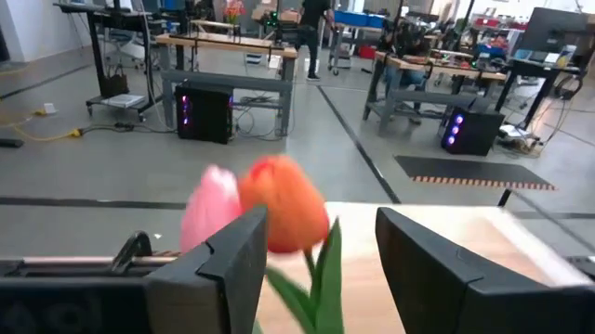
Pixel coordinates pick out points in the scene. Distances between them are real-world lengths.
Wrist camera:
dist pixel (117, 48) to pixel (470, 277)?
16.0 feet
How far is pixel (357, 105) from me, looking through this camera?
14.1 feet
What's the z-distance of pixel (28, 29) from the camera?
13.0 feet
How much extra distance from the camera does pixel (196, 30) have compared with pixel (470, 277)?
9.1 feet
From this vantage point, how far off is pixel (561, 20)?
9.9 feet
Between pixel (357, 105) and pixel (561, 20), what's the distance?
7.6 feet
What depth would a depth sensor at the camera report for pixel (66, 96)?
10.7 feet
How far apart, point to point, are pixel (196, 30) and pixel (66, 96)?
5.6 feet
